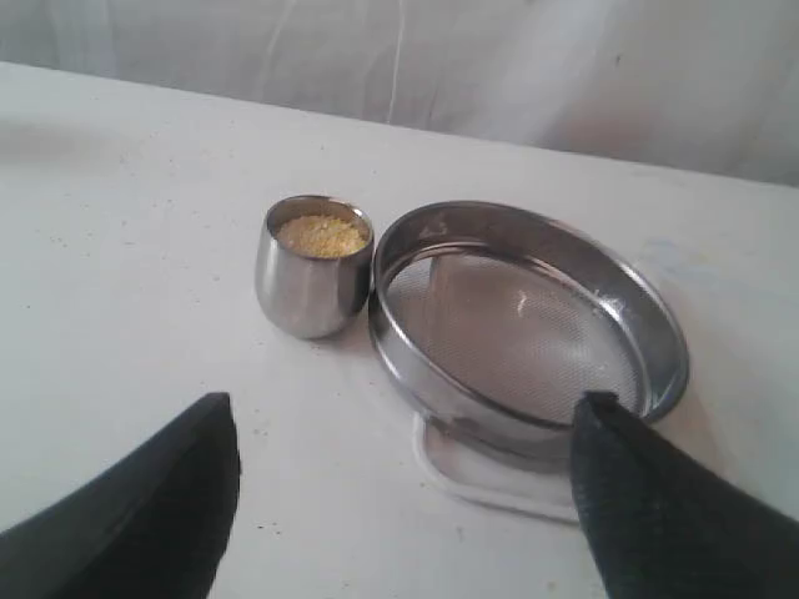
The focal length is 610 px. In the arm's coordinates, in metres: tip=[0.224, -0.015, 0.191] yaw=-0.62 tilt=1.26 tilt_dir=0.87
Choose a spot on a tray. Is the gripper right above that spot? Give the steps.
Tray: pixel (481, 481)
Where the gripper would land: below the picture
Offset right in the picture: about 0.094 m
Offset up in the picture: about 0.123 m
Picture right, in the arm's axes = (cos(yaw), sin(yaw)) = (cos(-0.62), sin(-0.62)) = (0.814, -0.581)
Picture up, in the arm's axes = (-sin(yaw), cos(yaw)) = (0.581, 0.814)
Move = offset right * picture right + offset up * picture up = 0.094 * (0.814, -0.581) + 0.123 * (0.581, 0.814) = (0.148, 0.046) m
Target = tip + move = (0.224, -0.015) + (0.148, 0.046) = (0.372, 0.031) m
Distance to move = sqrt(0.148^2 + 0.046^2) = 0.155 m
Lined up (within 0.02 m)? 0.155 >= 0.02, so no
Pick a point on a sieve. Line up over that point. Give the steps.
Sieve: pixel (481, 403)
Where the gripper would land: below the picture
Offset right in the picture: about 0.079 m
Offset up in the picture: about 0.137 m
Picture right, in the arm's axes = (cos(yaw), sin(yaw)) = (cos(-0.62), sin(-0.62)) = (0.814, -0.581)
Picture up, in the arm's axes = (-sin(yaw), cos(yaw)) = (0.581, 0.814)
Move = offset right * picture right + offset up * picture up = 0.079 * (0.814, -0.581) + 0.137 * (0.581, 0.814) = (0.144, 0.066) m
Target = tip + move = (0.224, -0.015) + (0.144, 0.066) = (0.368, 0.051) m
Distance to move = sqrt(0.144^2 + 0.066^2) = 0.158 m
Lined up to begin with (within 0.02 m)? 0.158 >= 0.02, so no
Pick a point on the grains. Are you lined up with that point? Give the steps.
Grains: pixel (321, 235)
Where the gripper would land: below the picture
Offset right in the picture: about -0.020 m
Offset up in the picture: about 0.256 m
Picture right, in the arm's axes = (cos(yaw), sin(yaw)) = (cos(-0.62), sin(-0.62)) = (0.814, -0.581)
Picture up, in the arm's axes = (-sin(yaw), cos(yaw)) = (0.581, 0.814)
Move = offset right * picture right + offset up * picture up = -0.020 * (0.814, -0.581) + 0.256 * (0.581, 0.814) = (0.132, 0.220) m
Target = tip + move = (0.224, -0.015) + (0.132, 0.220) = (0.356, 0.205) m
Distance to move = sqrt(0.132^2 + 0.220^2) = 0.257 m
Lined up (within 0.02 m)? 0.257 >= 0.02, so no
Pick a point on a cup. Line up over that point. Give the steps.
Cup: pixel (312, 288)
Where the gripper would land: below the picture
Offset right in the picture: about -0.019 m
Offset up in the picture: about 0.210 m
Picture right, in the arm's axes = (cos(yaw), sin(yaw)) = (cos(-0.62), sin(-0.62)) = (0.814, -0.581)
Picture up, in the arm's axes = (-sin(yaw), cos(yaw)) = (0.581, 0.814)
Move = offset right * picture right + offset up * picture up = -0.019 * (0.814, -0.581) + 0.210 * (0.581, 0.814) = (0.107, 0.182) m
Target = tip + move = (0.224, -0.015) + (0.107, 0.182) = (0.331, 0.167) m
Distance to move = sqrt(0.107^2 + 0.182^2) = 0.211 m
Lined up to begin with (within 0.02 m)? 0.211 >= 0.02, so no
